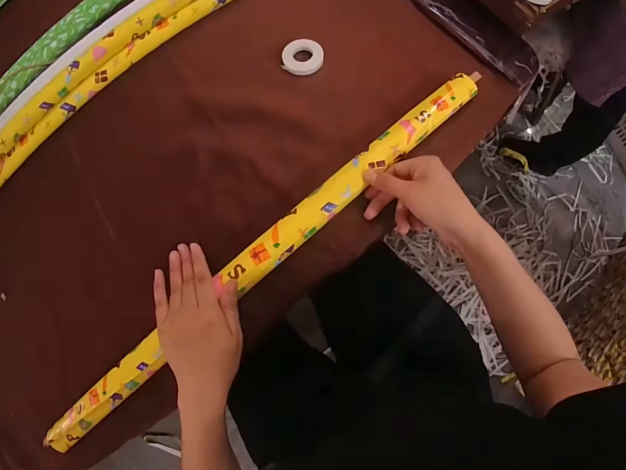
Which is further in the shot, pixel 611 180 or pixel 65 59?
pixel 611 180

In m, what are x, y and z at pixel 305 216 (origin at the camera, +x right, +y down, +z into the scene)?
(-0.007, -0.019, 0.382)

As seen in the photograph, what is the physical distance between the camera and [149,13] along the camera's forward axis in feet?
1.35

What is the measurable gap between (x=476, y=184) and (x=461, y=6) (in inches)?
31.12

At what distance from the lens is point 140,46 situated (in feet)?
1.42

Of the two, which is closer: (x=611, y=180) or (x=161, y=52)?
(x=161, y=52)

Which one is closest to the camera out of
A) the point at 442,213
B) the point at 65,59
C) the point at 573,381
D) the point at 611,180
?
the point at 573,381

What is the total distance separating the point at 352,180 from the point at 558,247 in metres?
1.12

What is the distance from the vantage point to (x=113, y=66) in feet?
1.41

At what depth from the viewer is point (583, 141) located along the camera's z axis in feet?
2.88

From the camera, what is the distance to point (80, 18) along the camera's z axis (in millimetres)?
450

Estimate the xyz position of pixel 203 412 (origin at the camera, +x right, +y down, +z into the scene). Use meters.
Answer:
(-0.109, 0.173, 0.331)

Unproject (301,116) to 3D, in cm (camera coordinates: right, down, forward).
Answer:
(-1.4, -14.0, 43.4)

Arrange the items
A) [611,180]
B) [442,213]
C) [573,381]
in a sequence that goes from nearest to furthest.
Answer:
[573,381]
[442,213]
[611,180]

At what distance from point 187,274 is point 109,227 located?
12.1 cm

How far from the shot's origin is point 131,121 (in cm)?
43.7

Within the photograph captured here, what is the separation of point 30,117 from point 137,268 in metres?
0.28

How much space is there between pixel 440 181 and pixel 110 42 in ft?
1.48

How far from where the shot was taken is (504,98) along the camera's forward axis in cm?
43.6

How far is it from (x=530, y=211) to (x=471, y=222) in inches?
39.91

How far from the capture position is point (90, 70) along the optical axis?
1.359 ft

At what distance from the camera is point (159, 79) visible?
449 millimetres
